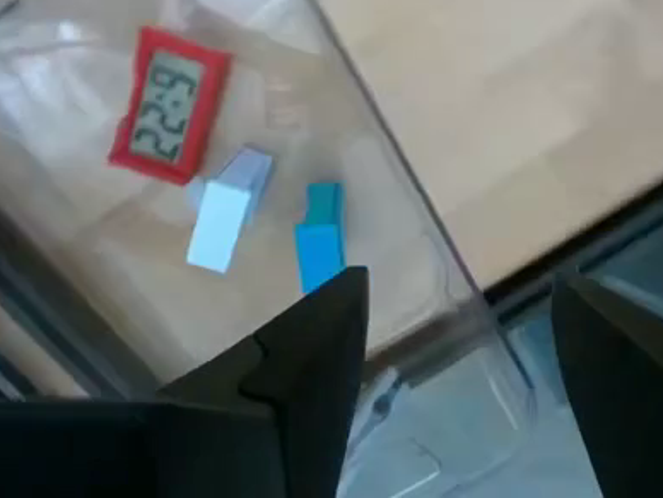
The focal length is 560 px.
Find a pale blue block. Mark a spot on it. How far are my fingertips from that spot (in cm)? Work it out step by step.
Where the fingertips would meet: at (458, 292), depth ≈ 11.0 cm
Pale blue block: at (226, 207), depth ≈ 20.7 cm
Forward = object depth - fingertip depth = 20.7 - 11.0 = 9.7 cm
Right of the fingertips ≈ -7.8 cm
Down from the fingertips ≈ -1.4 cm
Straight-line distance = √(forward² + right² + down²) = √(9.7² + (-7.8)² + (-1.4)²) = 12.5 cm
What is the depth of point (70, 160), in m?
0.26
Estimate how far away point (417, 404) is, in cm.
31.1
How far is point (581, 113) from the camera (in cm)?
27.6
